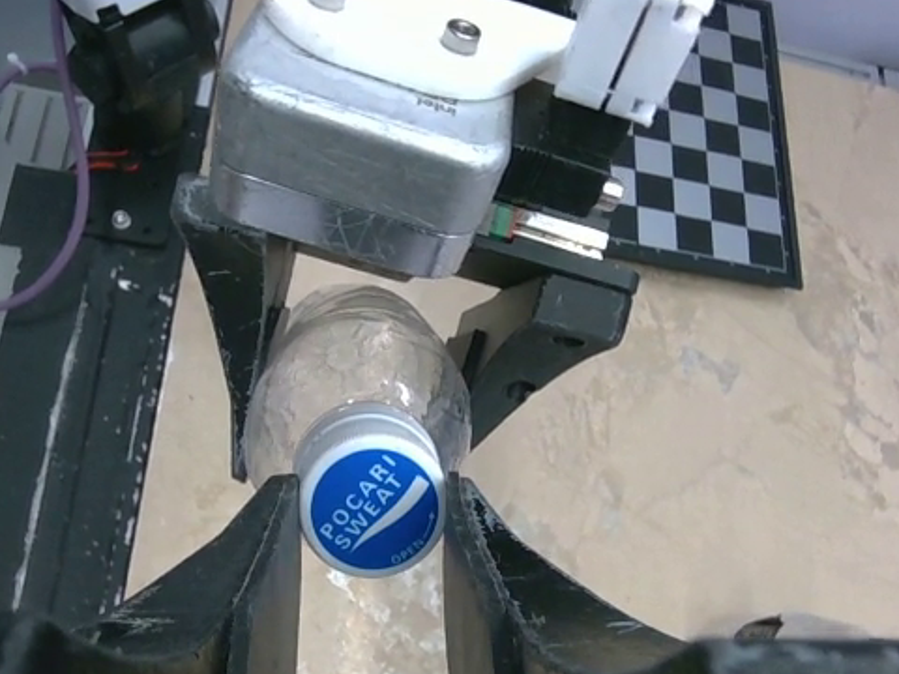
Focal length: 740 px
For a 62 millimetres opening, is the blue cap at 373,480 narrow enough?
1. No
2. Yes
2
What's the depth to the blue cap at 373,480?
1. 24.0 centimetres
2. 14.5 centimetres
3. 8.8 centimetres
2
